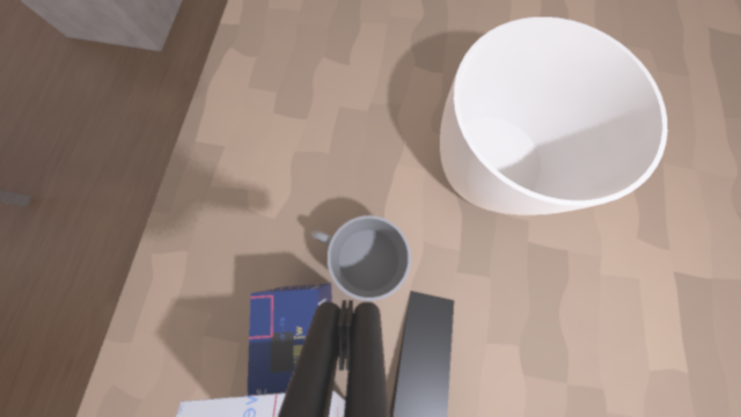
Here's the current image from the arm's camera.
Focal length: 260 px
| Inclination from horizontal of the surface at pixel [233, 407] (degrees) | 27° |
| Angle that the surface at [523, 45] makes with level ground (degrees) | 86° |
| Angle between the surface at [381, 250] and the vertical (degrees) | 90° |
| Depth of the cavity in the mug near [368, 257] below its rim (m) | 0.088 m |
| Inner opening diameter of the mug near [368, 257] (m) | 0.088 m |
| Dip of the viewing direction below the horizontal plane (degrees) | 77° |
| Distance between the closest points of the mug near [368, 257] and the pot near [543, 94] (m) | 0.097 m |
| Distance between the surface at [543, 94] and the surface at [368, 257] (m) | 0.346 m |
